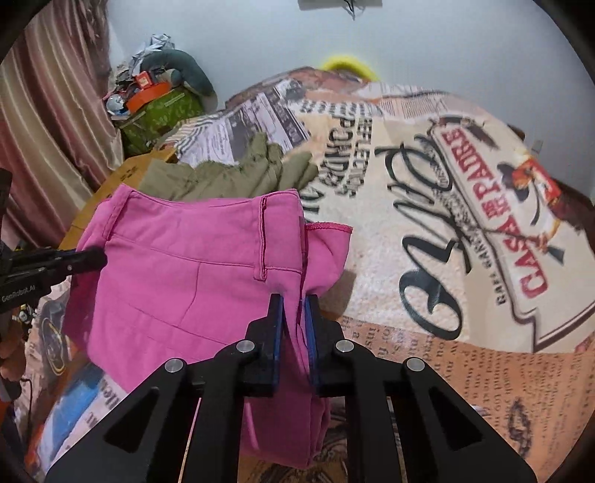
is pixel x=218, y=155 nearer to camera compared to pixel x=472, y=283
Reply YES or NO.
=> NO.
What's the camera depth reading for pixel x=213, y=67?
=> 42.6 in.
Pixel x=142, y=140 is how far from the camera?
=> 46.2 in.
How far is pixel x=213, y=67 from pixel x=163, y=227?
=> 59.7 in.
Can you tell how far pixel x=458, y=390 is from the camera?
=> 4.1 in.
